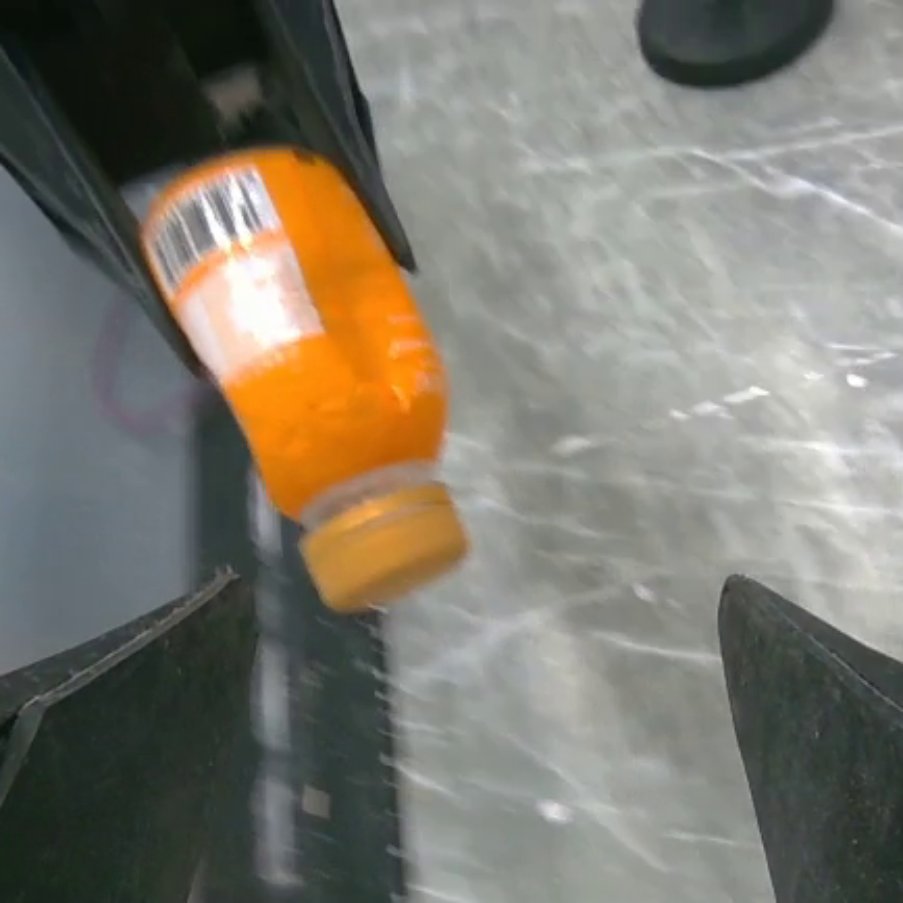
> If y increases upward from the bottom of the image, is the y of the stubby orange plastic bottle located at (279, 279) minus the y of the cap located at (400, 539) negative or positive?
Positive
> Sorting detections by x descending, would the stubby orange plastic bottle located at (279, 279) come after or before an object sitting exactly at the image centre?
After
